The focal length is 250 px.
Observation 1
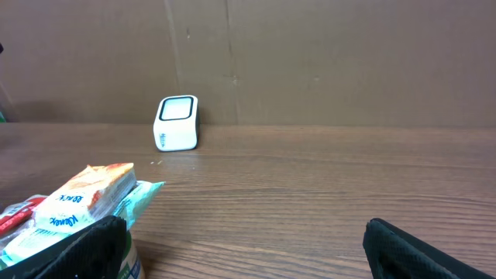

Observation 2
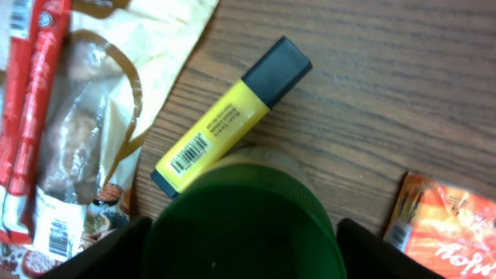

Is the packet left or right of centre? right
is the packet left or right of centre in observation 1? left
